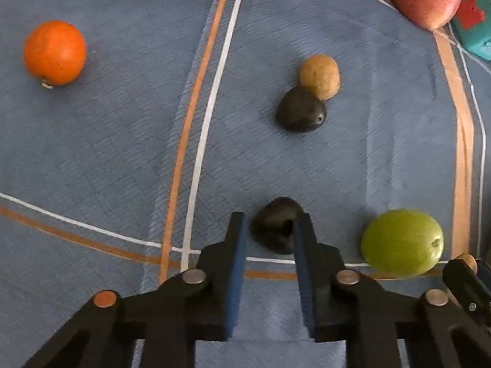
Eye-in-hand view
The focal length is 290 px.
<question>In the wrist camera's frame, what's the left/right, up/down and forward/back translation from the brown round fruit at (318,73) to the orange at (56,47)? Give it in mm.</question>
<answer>left: 130 mm; up: 6 mm; back: 54 mm</answer>
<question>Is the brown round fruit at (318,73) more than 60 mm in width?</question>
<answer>nope</answer>
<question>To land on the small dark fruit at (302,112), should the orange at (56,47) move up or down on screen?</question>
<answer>down</answer>
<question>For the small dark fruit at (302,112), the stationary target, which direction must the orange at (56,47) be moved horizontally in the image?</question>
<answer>right</answer>
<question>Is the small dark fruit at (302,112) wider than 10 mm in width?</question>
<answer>yep</answer>
